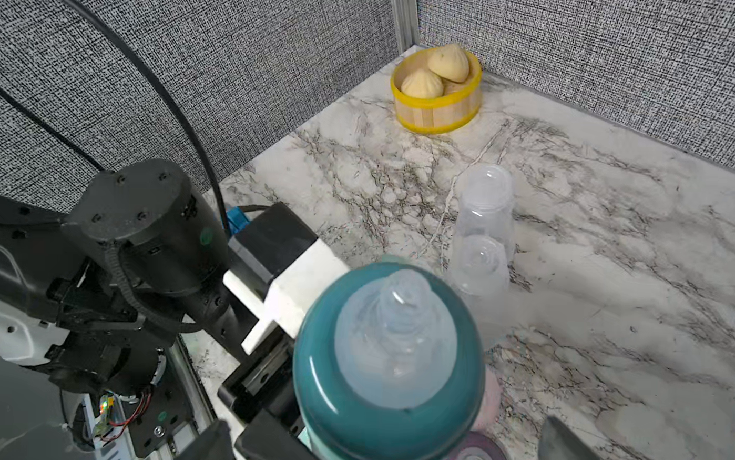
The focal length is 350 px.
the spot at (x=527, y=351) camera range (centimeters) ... 39.8
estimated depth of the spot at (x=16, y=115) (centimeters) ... 54.8
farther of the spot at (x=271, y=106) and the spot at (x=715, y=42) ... spot at (x=271, y=106)
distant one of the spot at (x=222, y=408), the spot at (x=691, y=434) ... spot at (x=222, y=408)
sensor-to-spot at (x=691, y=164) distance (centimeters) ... 48.1
